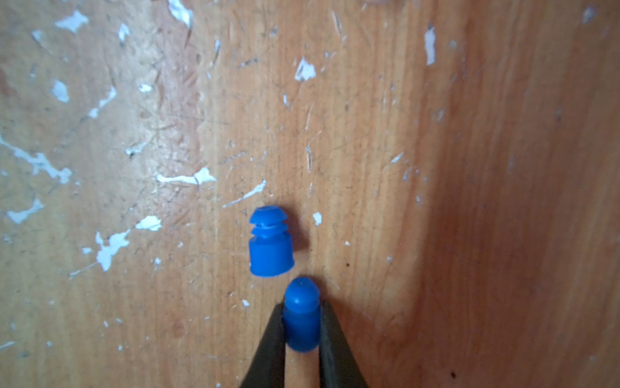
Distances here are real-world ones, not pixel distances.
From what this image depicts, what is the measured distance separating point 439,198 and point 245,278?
0.283ft

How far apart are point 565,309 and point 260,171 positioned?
0.492 feet

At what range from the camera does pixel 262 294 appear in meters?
0.098

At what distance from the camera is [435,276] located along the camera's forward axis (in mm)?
100

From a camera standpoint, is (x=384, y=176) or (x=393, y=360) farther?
(x=393, y=360)

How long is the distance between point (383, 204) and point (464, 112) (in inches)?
1.70

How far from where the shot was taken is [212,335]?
0.336ft

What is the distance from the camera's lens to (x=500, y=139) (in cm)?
8.7

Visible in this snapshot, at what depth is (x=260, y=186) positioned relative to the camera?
8.7cm

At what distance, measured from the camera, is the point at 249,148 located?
83mm

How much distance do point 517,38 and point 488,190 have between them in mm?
51

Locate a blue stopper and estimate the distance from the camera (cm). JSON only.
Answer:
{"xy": [301, 317], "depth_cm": 8.5}

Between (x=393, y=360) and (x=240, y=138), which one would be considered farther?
(x=393, y=360)

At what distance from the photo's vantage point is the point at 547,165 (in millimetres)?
91

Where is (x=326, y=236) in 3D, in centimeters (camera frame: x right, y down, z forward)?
(0.7, 1.6, 9.3)

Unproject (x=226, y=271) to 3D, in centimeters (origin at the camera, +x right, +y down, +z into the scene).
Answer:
(-3.6, 3.1, 9.5)

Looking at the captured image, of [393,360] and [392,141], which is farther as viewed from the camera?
[393,360]

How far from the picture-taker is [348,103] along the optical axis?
0.081 m
